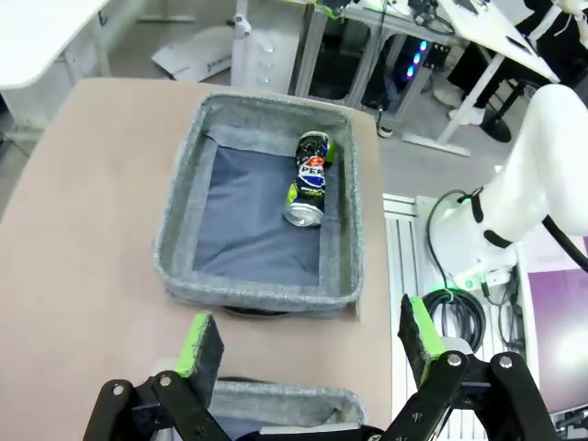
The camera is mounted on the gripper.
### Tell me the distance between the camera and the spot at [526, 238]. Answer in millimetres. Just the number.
552

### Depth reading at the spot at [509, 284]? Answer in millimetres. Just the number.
549

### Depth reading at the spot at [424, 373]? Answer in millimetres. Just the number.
102

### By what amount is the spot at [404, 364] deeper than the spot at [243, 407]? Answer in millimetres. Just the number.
117

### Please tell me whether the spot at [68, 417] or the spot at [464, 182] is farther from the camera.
spot at [464, 182]

